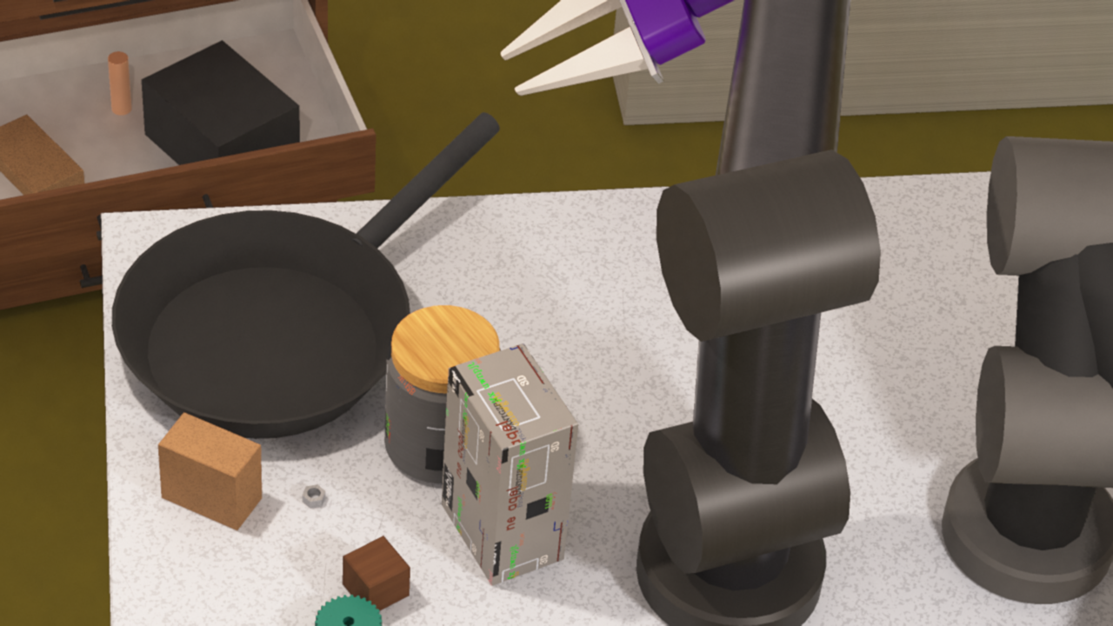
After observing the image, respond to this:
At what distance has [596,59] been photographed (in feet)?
7.195

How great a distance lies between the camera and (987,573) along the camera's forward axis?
6.485 ft

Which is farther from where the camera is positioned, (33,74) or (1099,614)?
(33,74)

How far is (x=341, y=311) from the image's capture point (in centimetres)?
214.9

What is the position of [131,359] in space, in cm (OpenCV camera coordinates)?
(-33.8, 3.7, 205.5)

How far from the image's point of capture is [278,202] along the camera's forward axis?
10.170 feet

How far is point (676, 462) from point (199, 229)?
0.514m

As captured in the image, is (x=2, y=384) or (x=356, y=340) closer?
(x=356, y=340)

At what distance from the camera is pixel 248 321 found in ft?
7.002

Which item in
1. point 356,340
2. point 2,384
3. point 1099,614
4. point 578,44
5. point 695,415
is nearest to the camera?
point 695,415

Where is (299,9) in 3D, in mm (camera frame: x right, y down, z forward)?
(-327, -386, 3288)

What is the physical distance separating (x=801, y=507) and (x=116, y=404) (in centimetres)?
57.0

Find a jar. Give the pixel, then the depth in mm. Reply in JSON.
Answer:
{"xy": [427, 382], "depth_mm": 1948}

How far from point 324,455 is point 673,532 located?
0.308 metres

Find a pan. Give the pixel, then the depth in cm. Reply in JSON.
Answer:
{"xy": [273, 309], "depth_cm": 214.5}

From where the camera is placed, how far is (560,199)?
7.437 ft

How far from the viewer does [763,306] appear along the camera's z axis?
5.655ft

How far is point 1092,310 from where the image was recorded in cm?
188.3

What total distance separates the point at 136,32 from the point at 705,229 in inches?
67.12
